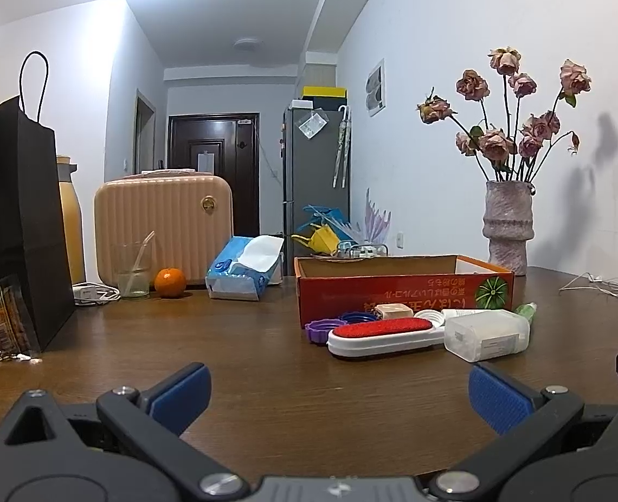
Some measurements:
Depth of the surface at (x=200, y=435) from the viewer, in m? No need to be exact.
0.28
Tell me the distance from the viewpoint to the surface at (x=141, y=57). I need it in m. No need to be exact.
3.44
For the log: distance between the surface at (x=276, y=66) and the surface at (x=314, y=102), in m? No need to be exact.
1.62
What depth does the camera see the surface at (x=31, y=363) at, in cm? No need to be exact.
39
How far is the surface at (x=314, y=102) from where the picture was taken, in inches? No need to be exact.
137
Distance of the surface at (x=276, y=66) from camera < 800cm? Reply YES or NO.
YES.
